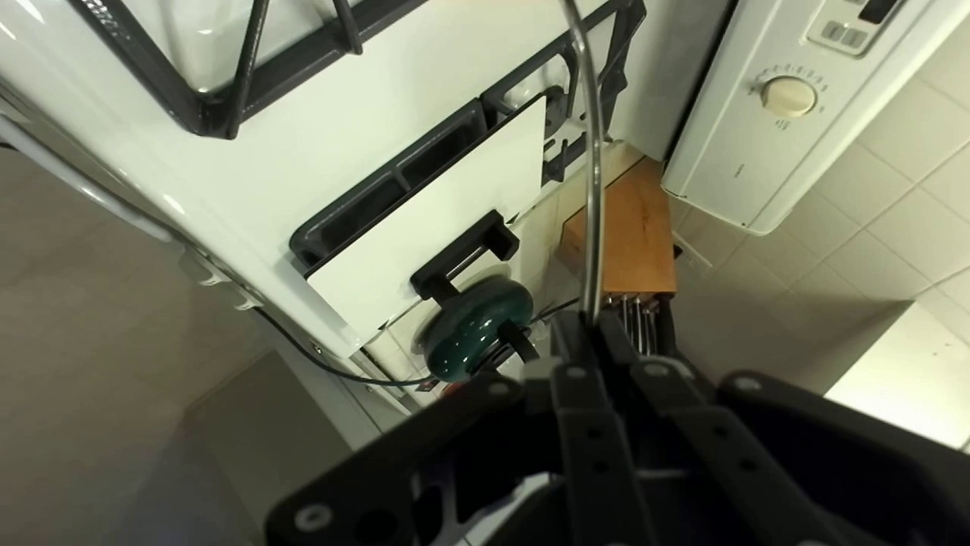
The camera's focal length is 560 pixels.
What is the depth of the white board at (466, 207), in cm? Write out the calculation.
Real size ≈ 30.7 cm
Edges: (336, 311), (543, 148)
Size in pixels = √((543 - 336)² + (311 - 148)²) = 263 px
Distance from the camera = focal length × real size / size in pixels = 560 × 30.7 / 263 = 65.4 cm
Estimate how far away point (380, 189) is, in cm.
54.8
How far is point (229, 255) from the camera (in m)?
0.470
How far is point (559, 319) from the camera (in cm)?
16.3
